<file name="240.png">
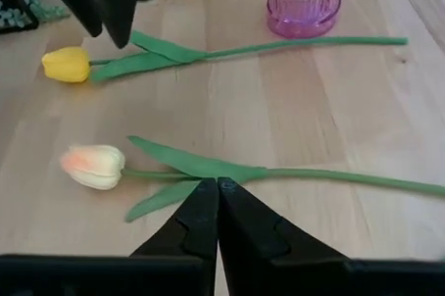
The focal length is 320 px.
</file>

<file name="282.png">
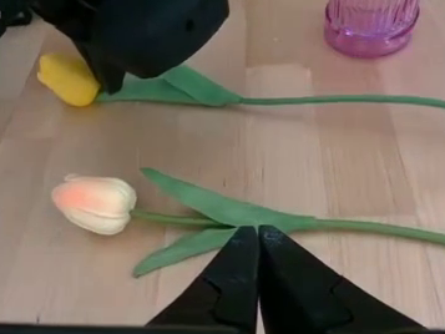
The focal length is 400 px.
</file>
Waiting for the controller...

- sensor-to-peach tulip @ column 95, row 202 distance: 0.228 m.
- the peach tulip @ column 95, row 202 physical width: 0.032 m.
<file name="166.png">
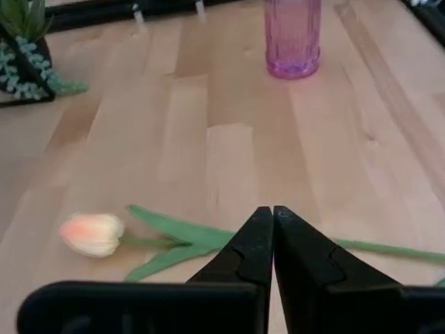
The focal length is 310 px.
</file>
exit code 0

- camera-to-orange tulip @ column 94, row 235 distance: 0.238 m.
